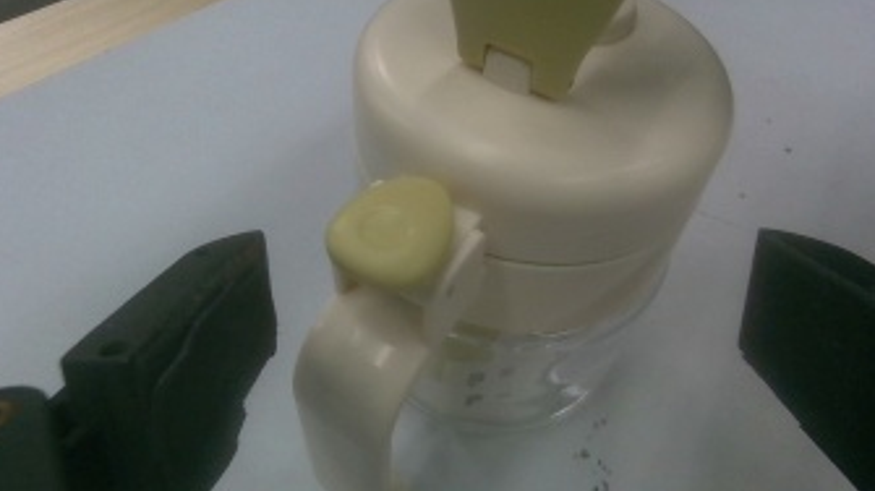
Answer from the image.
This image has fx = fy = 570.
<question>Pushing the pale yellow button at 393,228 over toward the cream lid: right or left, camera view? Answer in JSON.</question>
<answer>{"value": "right"}</answer>
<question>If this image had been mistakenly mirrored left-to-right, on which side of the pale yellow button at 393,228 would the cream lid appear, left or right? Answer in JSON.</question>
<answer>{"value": "left"}</answer>
